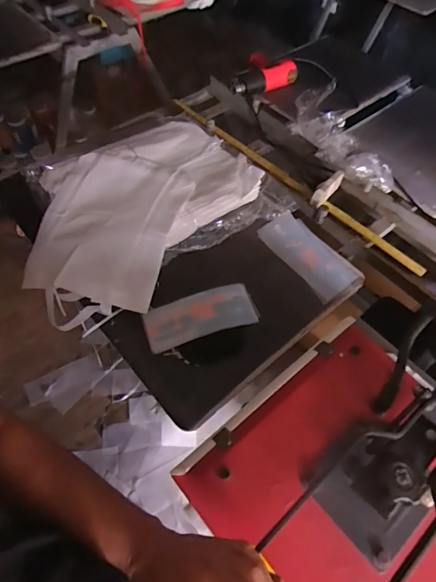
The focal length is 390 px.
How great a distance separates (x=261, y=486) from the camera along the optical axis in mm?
522

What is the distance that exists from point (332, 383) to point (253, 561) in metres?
0.30

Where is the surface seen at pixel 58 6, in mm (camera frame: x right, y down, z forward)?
(-634, -1133, 1567)

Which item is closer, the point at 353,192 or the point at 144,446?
the point at 353,192

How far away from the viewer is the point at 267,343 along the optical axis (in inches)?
33.36

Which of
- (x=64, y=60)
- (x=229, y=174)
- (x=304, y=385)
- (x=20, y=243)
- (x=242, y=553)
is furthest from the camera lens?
(x=20, y=243)

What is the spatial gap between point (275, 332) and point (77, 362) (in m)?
1.04

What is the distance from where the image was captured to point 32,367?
1582 mm

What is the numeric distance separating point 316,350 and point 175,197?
1.688ft

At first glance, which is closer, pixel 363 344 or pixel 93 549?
pixel 93 549

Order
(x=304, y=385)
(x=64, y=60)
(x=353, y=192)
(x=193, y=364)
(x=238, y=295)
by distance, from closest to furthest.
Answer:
(x=304, y=385), (x=193, y=364), (x=238, y=295), (x=353, y=192), (x=64, y=60)

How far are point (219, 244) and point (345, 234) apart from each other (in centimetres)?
34.5

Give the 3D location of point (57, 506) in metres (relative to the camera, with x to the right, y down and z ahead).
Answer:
(-0.170, 0.227, 0.415)

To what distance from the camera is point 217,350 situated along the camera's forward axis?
822mm

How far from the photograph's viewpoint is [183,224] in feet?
3.07

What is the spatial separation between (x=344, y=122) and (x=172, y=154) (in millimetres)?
609

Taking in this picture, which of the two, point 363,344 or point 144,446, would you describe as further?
point 144,446

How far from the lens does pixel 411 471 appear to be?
1.510 feet

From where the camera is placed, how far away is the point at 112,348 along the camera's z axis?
1.69 meters

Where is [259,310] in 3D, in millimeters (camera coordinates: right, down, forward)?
(95, 44, 902)

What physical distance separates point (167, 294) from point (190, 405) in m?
0.26

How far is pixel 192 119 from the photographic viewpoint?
1180mm

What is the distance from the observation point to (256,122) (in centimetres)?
125.7
